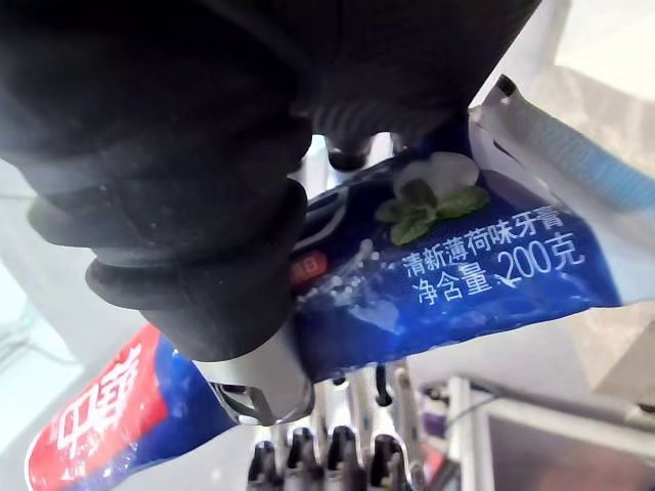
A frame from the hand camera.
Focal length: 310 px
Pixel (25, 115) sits 3.8 cm from the camera.
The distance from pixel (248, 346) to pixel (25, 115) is 5.7 cm.
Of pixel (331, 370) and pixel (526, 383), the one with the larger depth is pixel (526, 383).
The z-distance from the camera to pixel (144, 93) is 4.0 cm.
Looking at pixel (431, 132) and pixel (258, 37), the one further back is pixel (431, 132).
